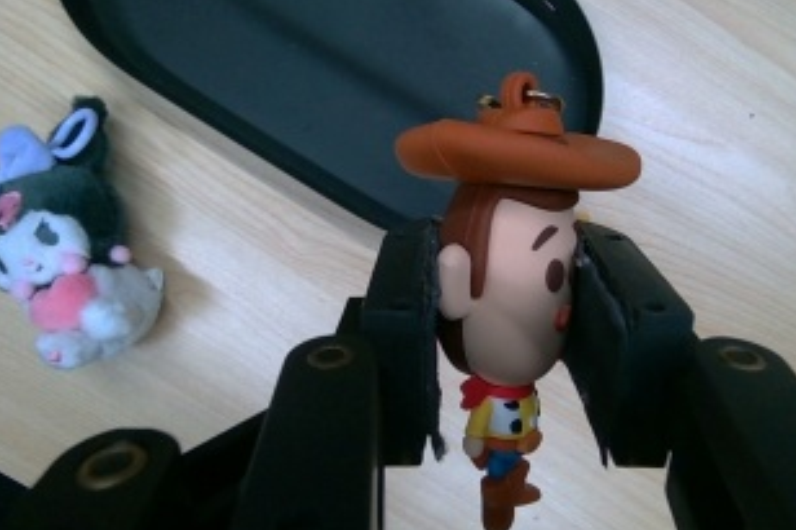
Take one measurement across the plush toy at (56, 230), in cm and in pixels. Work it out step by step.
Physical size: about 11.6 cm
Endpoints: (14, 128), (107, 355)
Size in pixels = sqrt((107 - 14)^2 + (355 - 128)^2) = 245 px
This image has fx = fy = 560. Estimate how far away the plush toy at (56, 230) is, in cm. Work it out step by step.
Distance = focal length * physical size / size in pixels = 560 * 11.6 / 245 = 26.5 cm
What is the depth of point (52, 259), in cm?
26.2
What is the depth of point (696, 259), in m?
0.31
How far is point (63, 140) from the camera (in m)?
0.27
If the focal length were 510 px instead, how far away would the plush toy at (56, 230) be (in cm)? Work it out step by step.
Distance = focal length * physical size / size in pixels = 510 * 11.6 / 245 = 24.1 cm
